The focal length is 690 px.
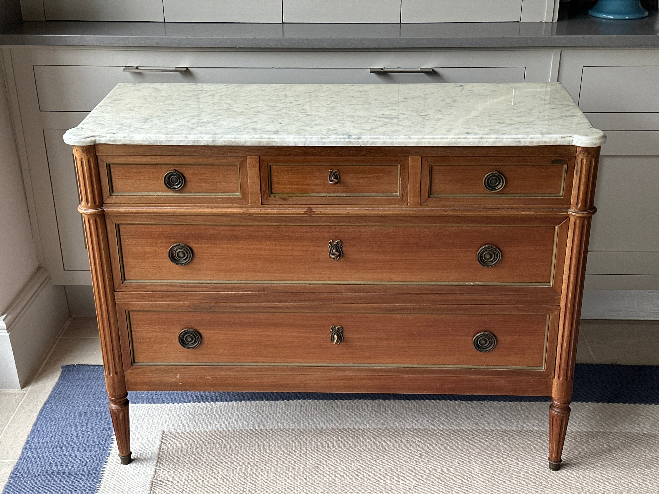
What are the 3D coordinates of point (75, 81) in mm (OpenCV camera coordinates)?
(-806, -526, 2205)

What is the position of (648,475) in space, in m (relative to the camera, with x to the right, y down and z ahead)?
(0.87, 0.62, 1.88)

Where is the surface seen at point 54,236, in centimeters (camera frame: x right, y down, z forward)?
(-96, -4, 242)

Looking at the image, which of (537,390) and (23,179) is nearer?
(537,390)

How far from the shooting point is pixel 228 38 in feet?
6.95

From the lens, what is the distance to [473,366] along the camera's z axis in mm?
1814

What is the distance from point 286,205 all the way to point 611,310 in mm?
1535

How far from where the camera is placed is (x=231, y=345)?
1812mm

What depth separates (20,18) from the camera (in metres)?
2.35

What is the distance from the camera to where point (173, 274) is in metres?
1.73

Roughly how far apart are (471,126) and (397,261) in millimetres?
369

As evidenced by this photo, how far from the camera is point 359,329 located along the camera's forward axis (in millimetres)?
1783

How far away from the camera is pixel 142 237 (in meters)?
1.69

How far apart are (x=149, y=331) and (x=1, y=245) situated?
2.49 feet

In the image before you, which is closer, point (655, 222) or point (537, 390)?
point (537, 390)

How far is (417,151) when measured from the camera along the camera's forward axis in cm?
158

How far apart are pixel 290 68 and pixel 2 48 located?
0.90m

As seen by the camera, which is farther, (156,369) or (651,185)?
(651,185)

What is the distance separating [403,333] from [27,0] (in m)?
1.70

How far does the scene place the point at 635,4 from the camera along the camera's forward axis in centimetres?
234

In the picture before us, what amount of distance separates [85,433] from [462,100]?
1.45m
